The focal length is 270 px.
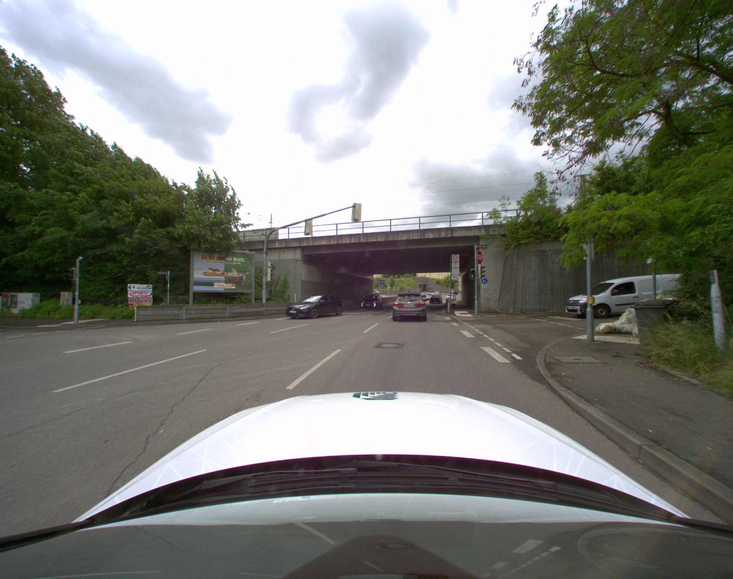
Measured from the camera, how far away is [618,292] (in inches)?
488

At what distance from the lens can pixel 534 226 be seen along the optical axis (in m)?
17.2

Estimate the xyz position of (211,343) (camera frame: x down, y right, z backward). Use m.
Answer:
(1.65, -4.81, -8.26)

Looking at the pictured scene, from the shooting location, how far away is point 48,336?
10.3m

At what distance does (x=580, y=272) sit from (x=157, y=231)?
985 inches

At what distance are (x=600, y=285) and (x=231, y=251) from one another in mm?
21491

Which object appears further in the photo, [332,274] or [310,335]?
[332,274]

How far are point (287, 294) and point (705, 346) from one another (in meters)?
23.4

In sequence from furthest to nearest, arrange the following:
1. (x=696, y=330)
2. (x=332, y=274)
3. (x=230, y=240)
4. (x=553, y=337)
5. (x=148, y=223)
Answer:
(x=332, y=274), (x=230, y=240), (x=148, y=223), (x=553, y=337), (x=696, y=330)

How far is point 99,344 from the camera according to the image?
8118mm

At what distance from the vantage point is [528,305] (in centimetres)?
1659

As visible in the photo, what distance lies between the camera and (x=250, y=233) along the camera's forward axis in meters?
29.9

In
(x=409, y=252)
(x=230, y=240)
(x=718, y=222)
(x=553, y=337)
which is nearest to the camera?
(x=718, y=222)

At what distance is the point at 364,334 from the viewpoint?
9812 millimetres

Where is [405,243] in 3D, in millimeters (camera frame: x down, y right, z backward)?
(-3510, 2723, -21884)

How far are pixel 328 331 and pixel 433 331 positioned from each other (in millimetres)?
3947

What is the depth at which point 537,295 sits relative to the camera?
16.3m

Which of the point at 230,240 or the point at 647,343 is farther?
the point at 230,240

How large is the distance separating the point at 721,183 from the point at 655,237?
116 cm

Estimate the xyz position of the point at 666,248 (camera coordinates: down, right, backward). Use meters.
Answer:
(-0.79, 5.90, -5.48)

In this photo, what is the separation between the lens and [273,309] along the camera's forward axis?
58.8ft

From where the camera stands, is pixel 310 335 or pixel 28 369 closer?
pixel 28 369

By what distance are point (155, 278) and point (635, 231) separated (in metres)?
25.6
